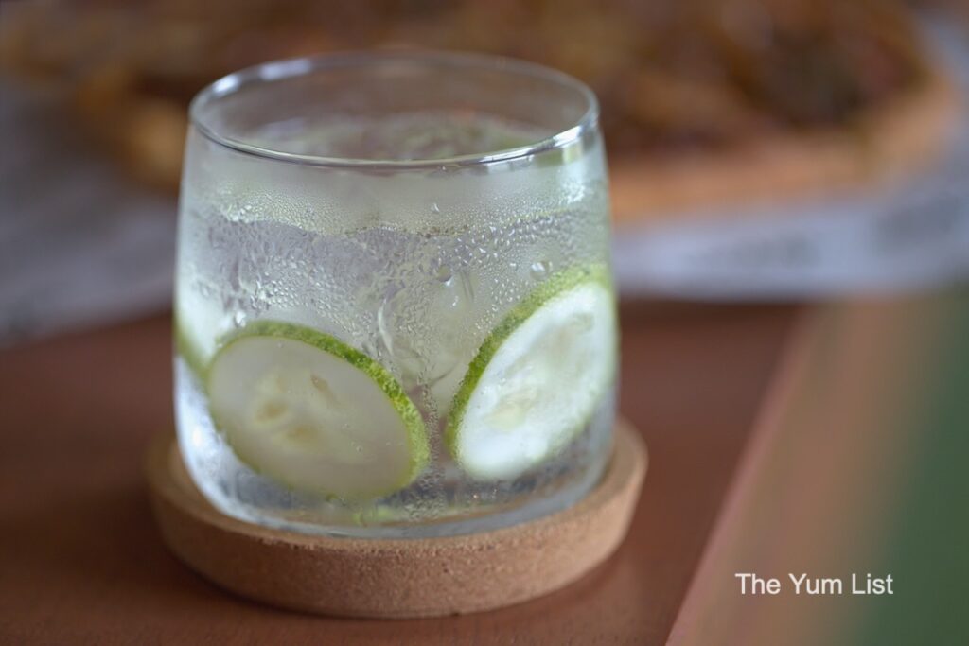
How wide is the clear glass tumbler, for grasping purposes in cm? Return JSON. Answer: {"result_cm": 8.5}
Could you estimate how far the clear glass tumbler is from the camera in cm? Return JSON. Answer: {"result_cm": 35.7}
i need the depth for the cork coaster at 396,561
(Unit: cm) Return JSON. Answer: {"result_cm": 36.9}
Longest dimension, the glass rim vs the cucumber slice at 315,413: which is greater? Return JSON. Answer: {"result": "glass rim"}
